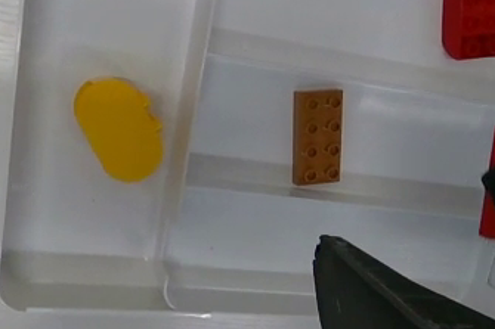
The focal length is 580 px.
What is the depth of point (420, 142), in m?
0.417
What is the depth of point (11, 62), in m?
0.343
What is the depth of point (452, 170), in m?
0.429
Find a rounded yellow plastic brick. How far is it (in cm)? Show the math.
Location: (120, 127)
Endpoints: (98, 79), (146, 176)
Span in the image = sqrt((146 - 98)**2 + (176 - 79)**2) = 108 px
Physical span ~ 6.3 cm
Depth = focal length * physical span / span in the image = 580 * 6.3 / 108 = 33.8 cm
